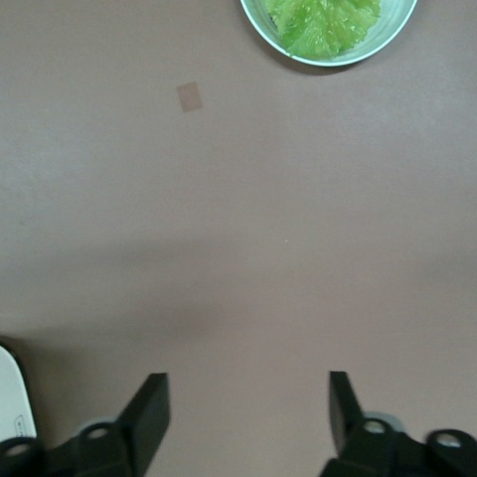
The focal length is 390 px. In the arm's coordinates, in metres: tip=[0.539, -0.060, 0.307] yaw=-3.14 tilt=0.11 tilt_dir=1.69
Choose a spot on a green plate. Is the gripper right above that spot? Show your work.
Green plate: pixel (400, 25)
Spot straight below the gripper: (261, 243)
Gap right in the image ≈ 0.152 m
Gap up in the image ≈ 0.236 m
Image right, in the arm's axes = (cos(yaw), sin(yaw)) = (cos(-3.14), sin(-3.14)) = (-1.000, -0.002)
Image up, in the arm's axes = (-sin(yaw), cos(yaw)) = (0.002, -1.000)
Move = gap right × image right + gap up × image up = 0.152 × (-1.000, -0.002) + 0.236 × (0.002, -1.000) = (-0.152, -0.236) m
New position = tip + move = (0.539, -0.060) + (-0.152, -0.236) = (0.387, -0.296) m
Distance to move = √((-0.152)² + (-0.236)²) = 0.281 m
Lined up (within 0.02 m)? 0.281 ≥ 0.02, so no
